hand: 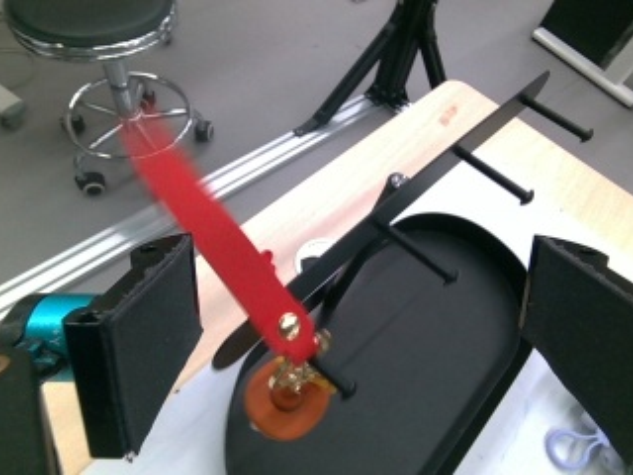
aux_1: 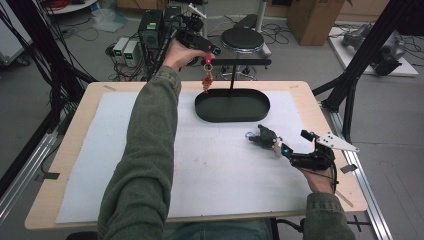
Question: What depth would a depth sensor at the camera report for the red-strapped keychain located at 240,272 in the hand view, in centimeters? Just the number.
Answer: 15.0

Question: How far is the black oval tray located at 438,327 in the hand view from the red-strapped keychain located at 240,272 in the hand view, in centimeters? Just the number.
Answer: 26.2

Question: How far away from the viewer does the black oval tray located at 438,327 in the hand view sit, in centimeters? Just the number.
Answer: 36.8

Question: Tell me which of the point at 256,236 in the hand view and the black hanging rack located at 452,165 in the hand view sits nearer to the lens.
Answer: black hanging rack located at 452,165 in the hand view

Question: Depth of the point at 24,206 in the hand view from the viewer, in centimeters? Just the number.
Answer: 106.9

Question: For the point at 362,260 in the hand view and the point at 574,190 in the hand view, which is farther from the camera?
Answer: point at 574,190 in the hand view

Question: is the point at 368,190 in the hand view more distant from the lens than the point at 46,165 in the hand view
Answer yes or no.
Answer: no

